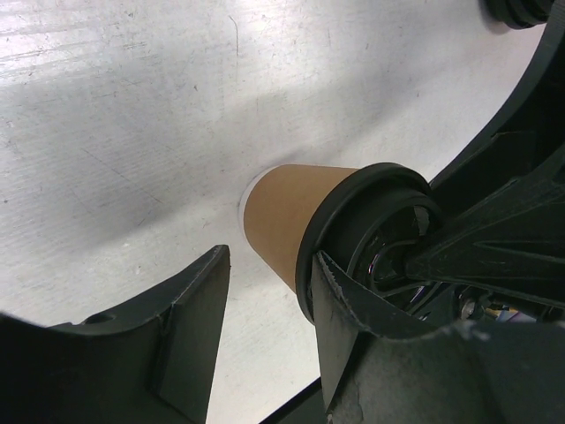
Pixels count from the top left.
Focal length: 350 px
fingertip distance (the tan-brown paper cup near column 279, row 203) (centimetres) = 4.0
